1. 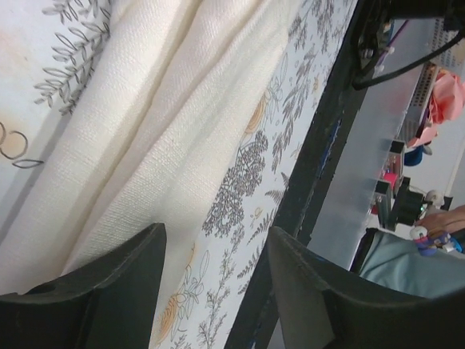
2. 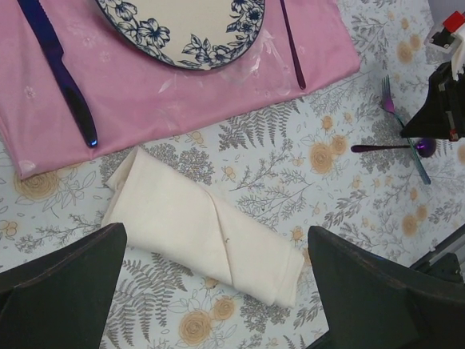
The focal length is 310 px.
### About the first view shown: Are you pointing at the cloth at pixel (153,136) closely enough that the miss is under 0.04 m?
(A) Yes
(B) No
(B)

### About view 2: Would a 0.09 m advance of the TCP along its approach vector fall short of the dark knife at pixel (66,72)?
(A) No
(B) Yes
(B)

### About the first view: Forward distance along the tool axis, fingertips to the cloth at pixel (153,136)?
0.016 m

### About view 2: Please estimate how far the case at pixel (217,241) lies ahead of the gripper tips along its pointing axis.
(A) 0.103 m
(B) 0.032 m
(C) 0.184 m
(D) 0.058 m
(A)

